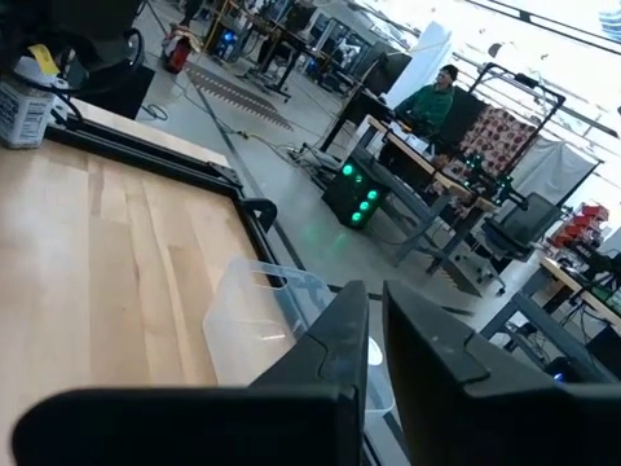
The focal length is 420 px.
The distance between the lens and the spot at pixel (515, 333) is 3.01 meters.
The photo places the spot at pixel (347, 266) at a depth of 2.97 meters.
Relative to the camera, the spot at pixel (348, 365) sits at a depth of 0.07 meters.
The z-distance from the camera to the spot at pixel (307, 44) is 5.32 meters.
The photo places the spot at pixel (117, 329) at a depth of 0.41 meters.
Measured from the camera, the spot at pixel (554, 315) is 2.89 meters away.
